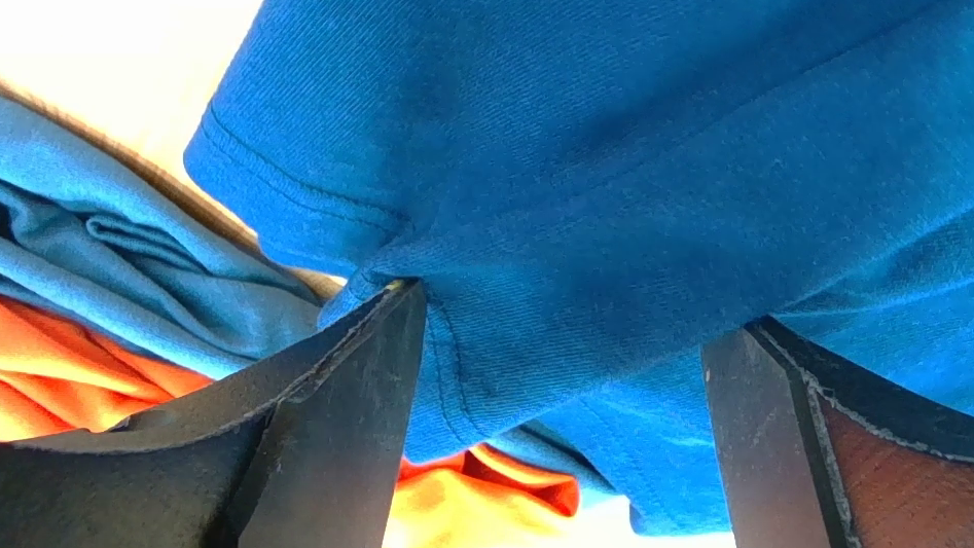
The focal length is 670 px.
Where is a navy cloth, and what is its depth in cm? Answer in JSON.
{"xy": [33, 218], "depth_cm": 17.6}
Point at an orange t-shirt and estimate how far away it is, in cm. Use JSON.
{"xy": [9, 375], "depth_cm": 17.2}
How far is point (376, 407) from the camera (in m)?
0.112
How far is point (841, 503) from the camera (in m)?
0.074
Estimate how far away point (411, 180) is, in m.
0.137
